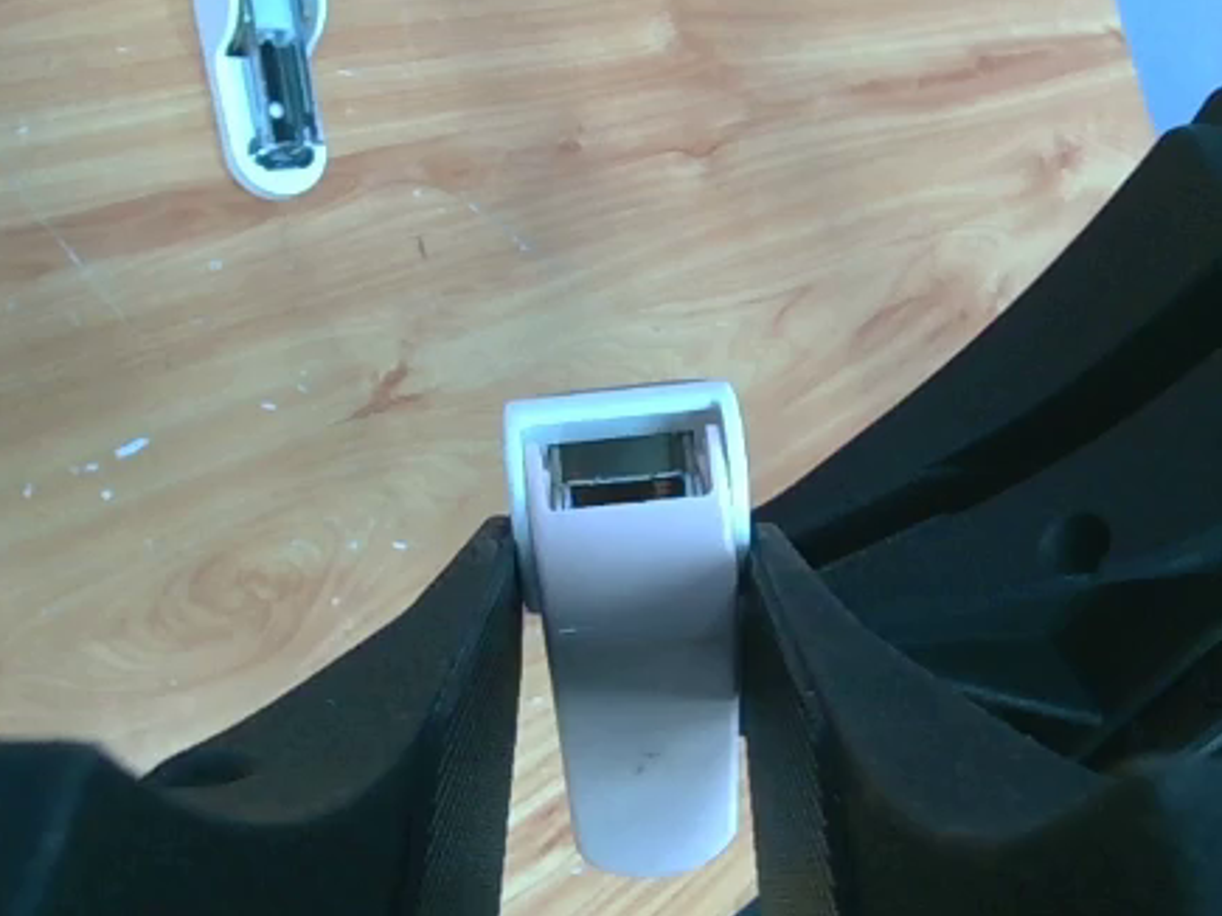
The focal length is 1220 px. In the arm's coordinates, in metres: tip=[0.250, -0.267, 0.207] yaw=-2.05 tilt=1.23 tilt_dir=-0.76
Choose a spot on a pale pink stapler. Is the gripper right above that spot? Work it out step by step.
Pale pink stapler: pixel (633, 678)
Spot straight below the gripper: (139, 622)
Offset right in the picture ~ -0.003 m
Offset up in the picture ~ -0.016 m
Picture right, in the arm's axes = (cos(yaw), sin(yaw)) = (cos(-2.05), sin(-2.05)) = (-0.461, -0.887)
Picture up, in the arm's axes = (-sin(yaw), cos(yaw)) = (0.887, -0.461)
Move = offset right * picture right + offset up * picture up = -0.003 * (-0.461, -0.887) + (-0.016) * (0.887, -0.461) = (-0.013, 0.010) m
Goal = tip + move = (0.250, -0.267) + (-0.013, 0.010) = (0.237, -0.257) m
Length of the move = sqrt((-0.013)**2 + 0.010**2) = 0.016 m
Lined up (within 0.02 m)? 0.016 < 0.02, so yes
